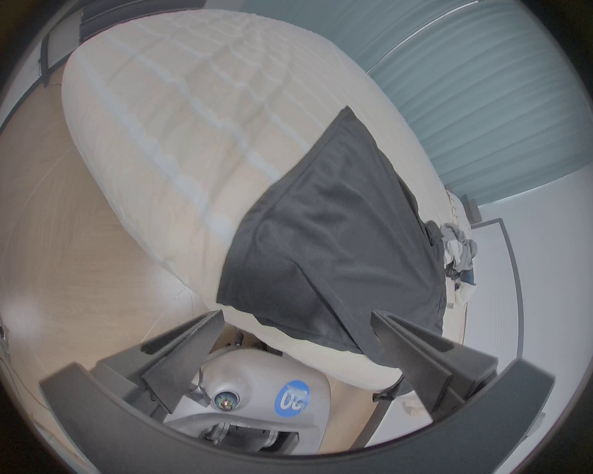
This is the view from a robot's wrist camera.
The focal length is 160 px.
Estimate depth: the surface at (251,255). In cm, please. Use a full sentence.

From where the picture was taken, the surface at (251,255) is about 13.3 centimetres away.

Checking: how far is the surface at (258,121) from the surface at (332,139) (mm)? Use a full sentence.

The 3D distance between the surface at (258,121) and the surface at (332,139) comes to 125 millimetres.

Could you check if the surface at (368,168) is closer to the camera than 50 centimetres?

yep

